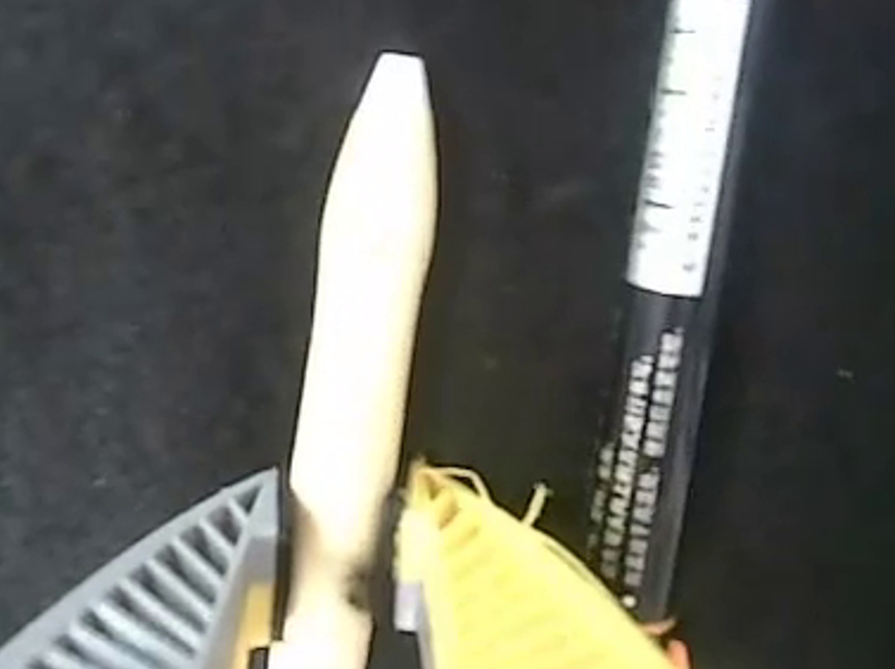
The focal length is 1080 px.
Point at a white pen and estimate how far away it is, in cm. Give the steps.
Location: (383, 193)
Opposite edges: (293, 457), (397, 470)
Size in pixels = √((397 − 293)² + (470 − 457)²) = 105 px
Real size ≈ 1.1 cm
Depth = focal length × real size ÷ size in pixels = 1080 × 1.1 ÷ 105 = 11.3 cm
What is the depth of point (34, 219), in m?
0.111
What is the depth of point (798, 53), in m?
0.105
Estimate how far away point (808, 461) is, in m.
0.115
